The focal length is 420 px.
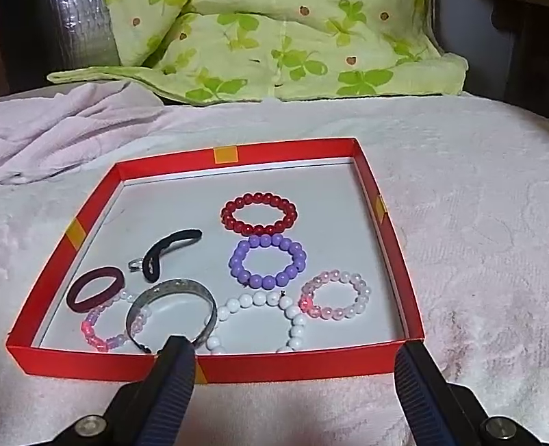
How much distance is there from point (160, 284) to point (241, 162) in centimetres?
19.3

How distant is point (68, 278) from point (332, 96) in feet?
1.63

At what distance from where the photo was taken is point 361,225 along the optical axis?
0.35 meters

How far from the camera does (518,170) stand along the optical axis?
0.42 meters

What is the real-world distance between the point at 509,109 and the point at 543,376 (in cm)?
52.2

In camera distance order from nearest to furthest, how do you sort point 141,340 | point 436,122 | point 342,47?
1. point 141,340
2. point 436,122
3. point 342,47

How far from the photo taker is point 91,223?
0.38 meters

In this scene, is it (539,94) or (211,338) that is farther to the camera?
(539,94)

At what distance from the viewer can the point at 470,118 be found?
556 mm

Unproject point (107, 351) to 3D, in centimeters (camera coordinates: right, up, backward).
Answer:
(-11.2, -8.5, -25.8)

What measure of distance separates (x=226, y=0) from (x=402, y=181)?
2.022 feet

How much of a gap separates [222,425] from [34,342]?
0.16m

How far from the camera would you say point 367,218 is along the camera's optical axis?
355 mm

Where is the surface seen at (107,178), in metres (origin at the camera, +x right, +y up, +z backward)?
(-0.179, 0.048, -0.424)

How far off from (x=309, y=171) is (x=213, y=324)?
0.22 m

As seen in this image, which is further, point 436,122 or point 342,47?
point 342,47

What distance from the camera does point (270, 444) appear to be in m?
0.20

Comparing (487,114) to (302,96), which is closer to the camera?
(487,114)

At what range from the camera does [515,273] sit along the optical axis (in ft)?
0.95

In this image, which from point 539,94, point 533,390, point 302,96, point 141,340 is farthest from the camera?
point 539,94

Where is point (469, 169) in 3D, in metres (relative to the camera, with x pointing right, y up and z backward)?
(0.215, 0.060, -0.426)

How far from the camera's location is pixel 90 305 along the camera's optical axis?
29.4 cm

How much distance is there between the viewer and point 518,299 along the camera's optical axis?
0.880ft
